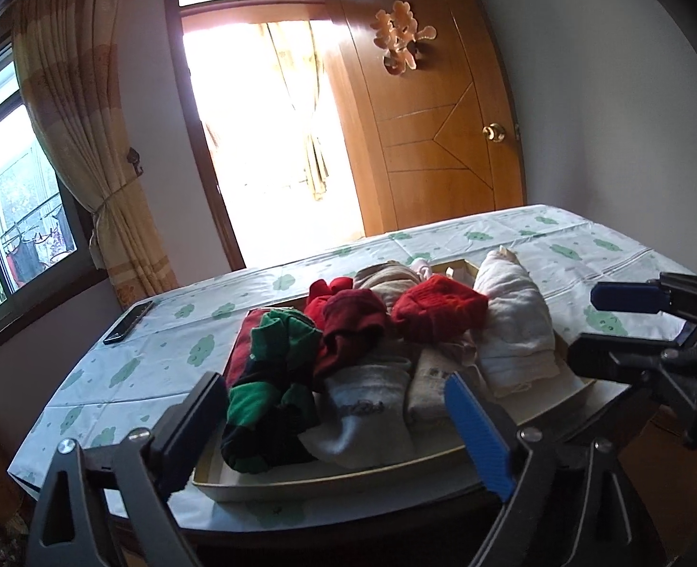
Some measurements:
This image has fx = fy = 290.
Question: Need depth of the point at <149, 376> from the camera. Answer in m. Answer in JSON.
Answer: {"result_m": 0.344}

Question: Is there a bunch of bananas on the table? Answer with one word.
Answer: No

Question: When you look at this photo, can you tell me which of the two, the dark remote near <128, 322> or the point at <133, 152>, is positioned farther away from the camera that took it? Answer in JSON.
Answer: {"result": "point at <133, 152>"}

Question: How far is the spot near <323, 481> from where the picture was taken, in m? Answer in JSON.
Answer: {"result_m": 0.146}

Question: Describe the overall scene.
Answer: A shallow box of bundled fabric items in red, green, black, grey and white sits on a table with a leaf-patterned cloth. Dark gripper fingers reach in from the edges of the view. Behind the table are a wooden door, a bright doorway and a window with a tied-back curtain.

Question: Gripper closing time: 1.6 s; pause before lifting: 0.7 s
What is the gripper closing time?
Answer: The gripper closing time is 1.6 s.

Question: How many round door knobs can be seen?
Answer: One door knob can be seen.

